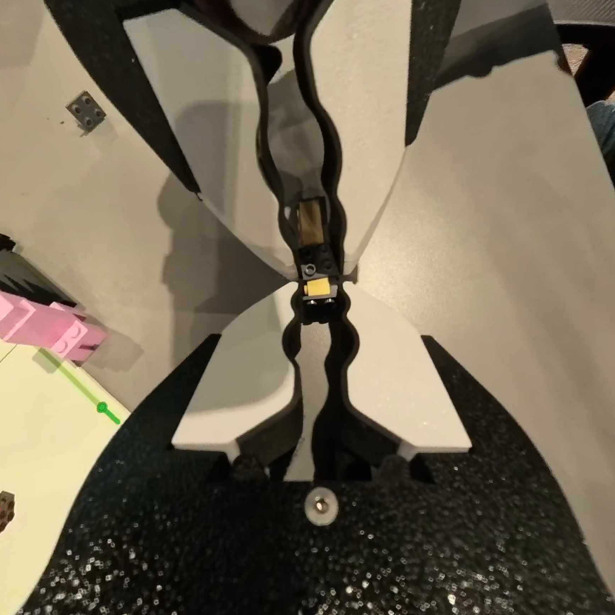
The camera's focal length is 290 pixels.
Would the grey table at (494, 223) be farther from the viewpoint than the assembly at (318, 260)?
yes
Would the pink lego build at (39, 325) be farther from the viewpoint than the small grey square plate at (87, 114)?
no
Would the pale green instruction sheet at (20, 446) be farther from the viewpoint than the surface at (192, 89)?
yes
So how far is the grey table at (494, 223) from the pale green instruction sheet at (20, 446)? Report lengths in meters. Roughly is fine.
My estimate is 0.26 m.
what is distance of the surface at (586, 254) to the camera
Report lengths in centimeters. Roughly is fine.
Roughly 14 cm.
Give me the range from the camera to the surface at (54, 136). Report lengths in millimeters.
The depth is 185 mm.
